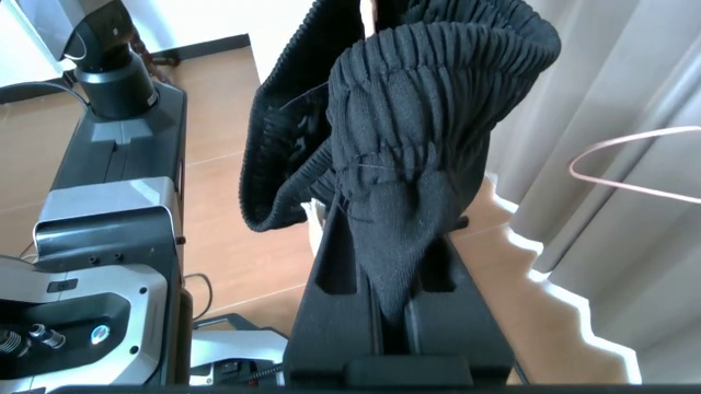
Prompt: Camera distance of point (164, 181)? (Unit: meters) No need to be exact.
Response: It's roughly 0.5 m from the lens.

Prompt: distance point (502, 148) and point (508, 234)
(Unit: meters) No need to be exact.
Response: About 0.4 m, straight-line.

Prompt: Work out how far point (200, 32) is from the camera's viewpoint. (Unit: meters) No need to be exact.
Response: 2.5 m.

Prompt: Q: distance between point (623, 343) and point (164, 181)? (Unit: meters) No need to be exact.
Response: Around 1.4 m.

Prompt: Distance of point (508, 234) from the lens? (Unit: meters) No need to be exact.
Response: 1.5 m from the camera.

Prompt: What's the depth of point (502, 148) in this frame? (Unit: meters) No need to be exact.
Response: Close to 1.5 m.

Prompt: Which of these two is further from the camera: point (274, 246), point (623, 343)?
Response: My answer is point (274, 246).

